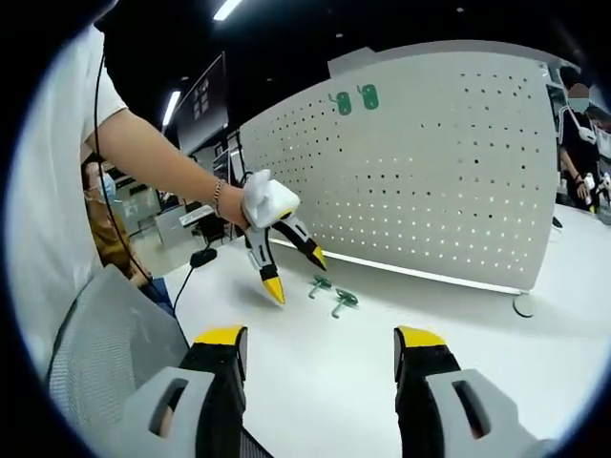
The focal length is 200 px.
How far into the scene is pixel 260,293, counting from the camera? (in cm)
37.5cm
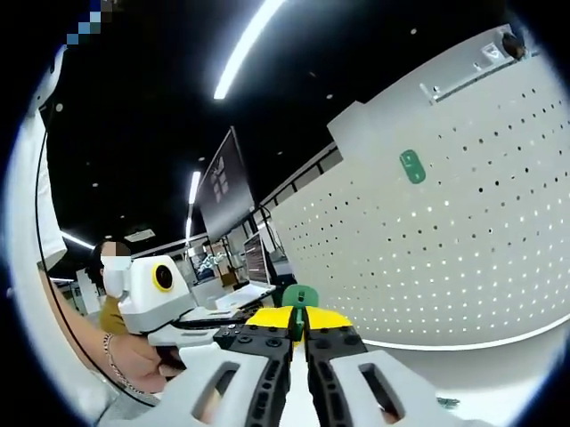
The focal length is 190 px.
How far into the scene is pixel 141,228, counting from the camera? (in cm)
393.1cm
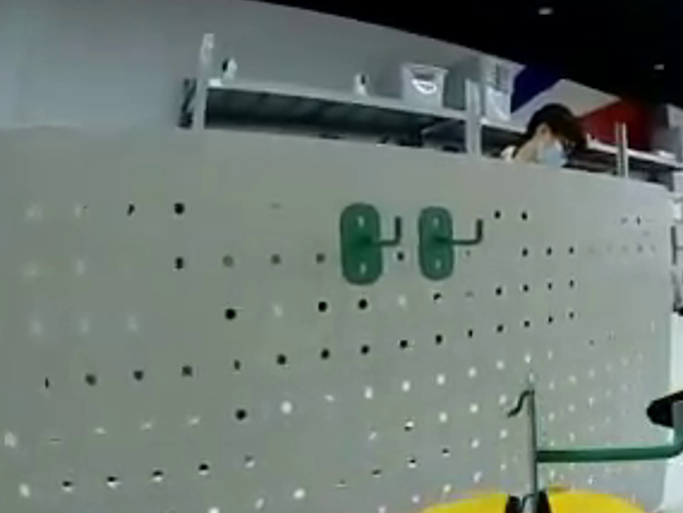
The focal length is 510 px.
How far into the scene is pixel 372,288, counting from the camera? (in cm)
28.9cm
